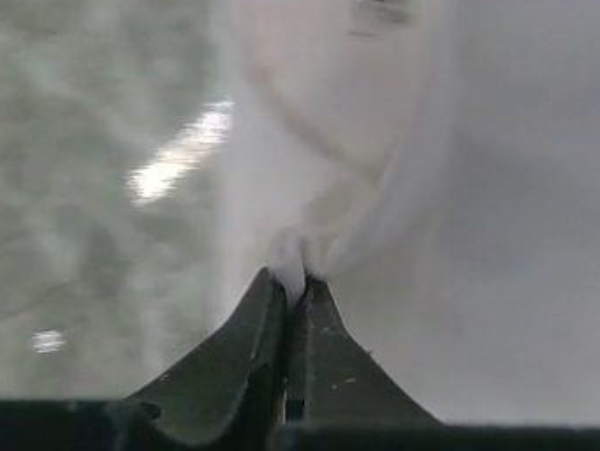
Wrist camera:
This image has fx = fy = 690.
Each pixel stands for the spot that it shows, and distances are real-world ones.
The segment joining the spot at pixel 454,349 and the spot at pixel 212,16 has a length of ten centimetres.
The range from the camera to the spot at pixel 579,309 is sixteen centimetres.
Seen from the camera, the spot at pixel 526,36 lies at a depth of fourteen centimetres.
The estimated depth of the spot at pixel 454,349 from the camera is seventeen centimetres.
